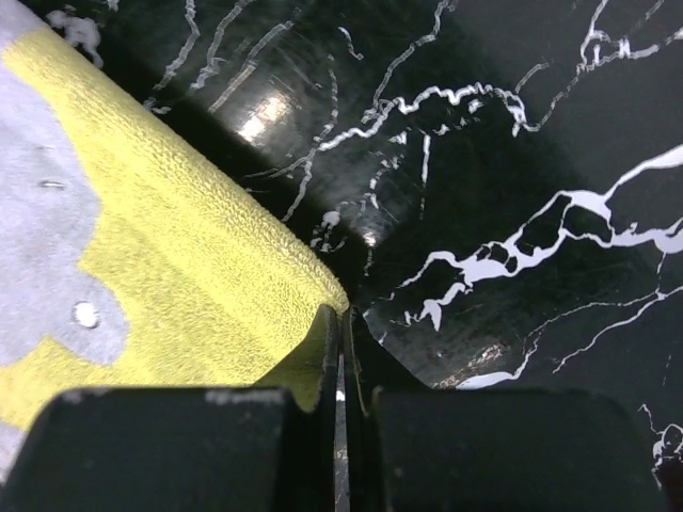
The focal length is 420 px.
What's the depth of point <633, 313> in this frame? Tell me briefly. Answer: The estimated depth of point <633, 313> from the camera is 0.158 metres.
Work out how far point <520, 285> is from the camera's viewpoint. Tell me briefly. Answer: Measured from the camera, point <520, 285> is 0.164 metres away.
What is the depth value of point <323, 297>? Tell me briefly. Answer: The camera sees point <323, 297> at a depth of 0.147 metres.
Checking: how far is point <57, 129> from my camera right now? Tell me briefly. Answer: From where the picture was taken, point <57, 129> is about 0.165 metres away.
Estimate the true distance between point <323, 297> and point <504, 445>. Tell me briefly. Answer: Measured in 3D, the distance from point <323, 297> to point <504, 445> is 0.117 metres.
